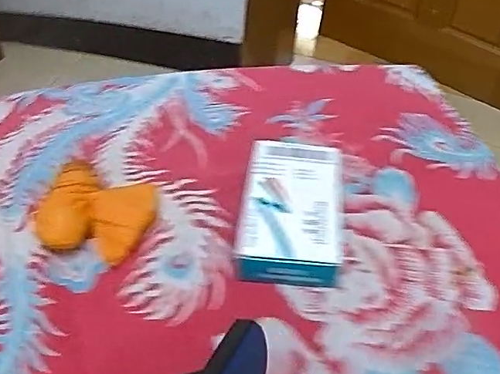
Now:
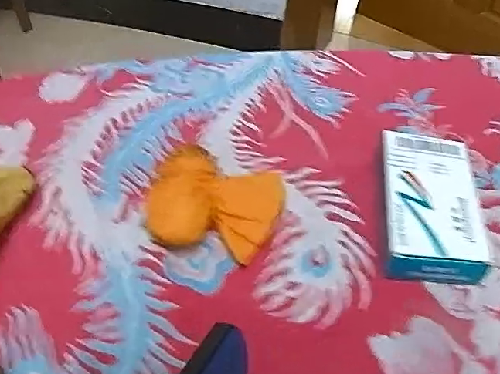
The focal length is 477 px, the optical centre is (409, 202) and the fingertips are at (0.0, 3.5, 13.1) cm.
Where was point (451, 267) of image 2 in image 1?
[300, 268]
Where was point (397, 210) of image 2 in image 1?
[251, 214]
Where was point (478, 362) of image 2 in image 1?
[323, 364]
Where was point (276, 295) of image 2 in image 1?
[138, 295]
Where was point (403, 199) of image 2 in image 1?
[259, 204]
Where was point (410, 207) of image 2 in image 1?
[265, 212]
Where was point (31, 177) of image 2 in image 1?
out of view
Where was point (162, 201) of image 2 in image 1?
[47, 211]
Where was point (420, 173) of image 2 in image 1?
[286, 179]
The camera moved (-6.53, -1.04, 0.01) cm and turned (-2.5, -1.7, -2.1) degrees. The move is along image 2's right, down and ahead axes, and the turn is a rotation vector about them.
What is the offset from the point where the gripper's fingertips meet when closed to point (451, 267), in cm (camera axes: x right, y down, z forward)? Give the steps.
In image 1: (300, 268)
Lens distortion: small
Corrected for the turn = (300, 268) rotated by (2.5, 1.7, 2.1) degrees = (313, 243)
Parallax in x = 313 - 451 = -138 px
Pixels from centre = 313 - 409 = -96 px
Depth = (focal length × move right - pixels from centre × move ahead) / parallax = (477 × (-6.53) - (-96) × 0.01) / (-138) = (-3114.81 - (-0.96)) / (-138) = -3113.85 / (-138) = 22.6 cm
Right of the camera = (x - centre x) × depth / focal length = (451 - 409) × 22.6 / 477 = 2.0 cm
Down from the camera = (y - centre y) × depth / focal length = (267 - 202) × 22.6 / 477 = 3.1 cm
From the fingertips = (right, down, depth) - fingertips = (2.0, 3.1, 22.6) - (0.0, 3.5, 13.1) = (2.0, -0.4, 9.5) cm
Would closing now pinch that exact spot? no
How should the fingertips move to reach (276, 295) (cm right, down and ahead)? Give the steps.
In image 1: (138, 295)
Lens distortion: too large to triangulate
Depth ≈ 20.1 cm
Right of the camera ≈ -5.8 cm
Down from the camera ≈ 4.1 cm
From the fingertips = (right, down, depth) - fingertips = (-5.8, 4.1, 20.1) - (0.0, 3.5, 13.1) = (-5.8, 0.6, 7.0) cm
Would closing now pinch that exact spot? no
